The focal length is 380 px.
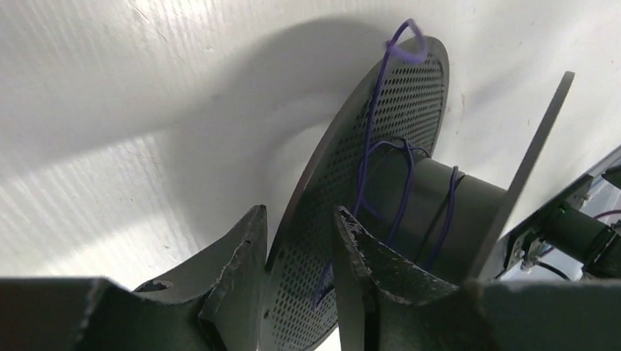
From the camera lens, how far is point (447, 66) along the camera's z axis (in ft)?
0.833

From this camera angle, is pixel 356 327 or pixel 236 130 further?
pixel 236 130

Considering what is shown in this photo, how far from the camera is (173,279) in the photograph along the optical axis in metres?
0.076

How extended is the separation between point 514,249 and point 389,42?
419mm

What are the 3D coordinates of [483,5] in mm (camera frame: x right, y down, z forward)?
(117, -116, 256)

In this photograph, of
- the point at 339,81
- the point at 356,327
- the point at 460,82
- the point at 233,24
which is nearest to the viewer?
the point at 356,327

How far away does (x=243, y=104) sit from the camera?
18.7 cm

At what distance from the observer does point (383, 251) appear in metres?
0.096

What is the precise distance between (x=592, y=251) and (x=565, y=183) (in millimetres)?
96

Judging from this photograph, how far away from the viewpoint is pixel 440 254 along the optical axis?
20.3 cm

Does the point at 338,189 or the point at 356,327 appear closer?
the point at 356,327

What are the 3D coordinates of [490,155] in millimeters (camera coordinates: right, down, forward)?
(171, -19, 362)

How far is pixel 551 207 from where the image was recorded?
21.42 inches

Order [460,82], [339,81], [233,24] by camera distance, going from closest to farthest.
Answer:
[233,24], [339,81], [460,82]

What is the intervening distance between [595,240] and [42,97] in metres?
0.619

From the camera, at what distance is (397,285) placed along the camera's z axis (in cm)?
7.3

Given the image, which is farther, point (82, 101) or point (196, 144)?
point (196, 144)

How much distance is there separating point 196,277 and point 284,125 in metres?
0.138

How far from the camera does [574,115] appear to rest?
1.428ft

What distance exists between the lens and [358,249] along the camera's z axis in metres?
0.097

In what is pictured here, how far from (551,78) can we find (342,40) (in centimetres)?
26.6

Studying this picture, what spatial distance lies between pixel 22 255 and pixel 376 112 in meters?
0.177

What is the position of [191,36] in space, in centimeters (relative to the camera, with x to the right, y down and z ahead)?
(-5.0, -5.9, 15.8)
